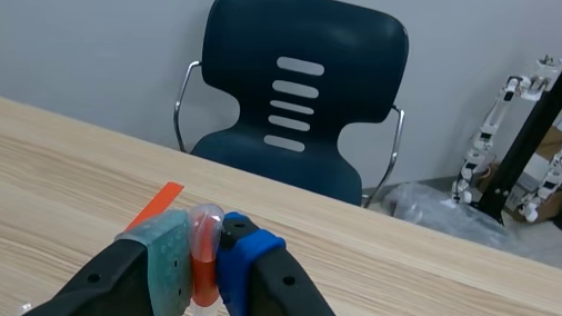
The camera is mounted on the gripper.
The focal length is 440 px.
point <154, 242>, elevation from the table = 23.0 cm
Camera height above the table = 30.0 cm
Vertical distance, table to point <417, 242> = 0.0 cm
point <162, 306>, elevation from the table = 21.5 cm
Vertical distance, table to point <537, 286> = 0.0 cm
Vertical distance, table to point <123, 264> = 23.2 cm
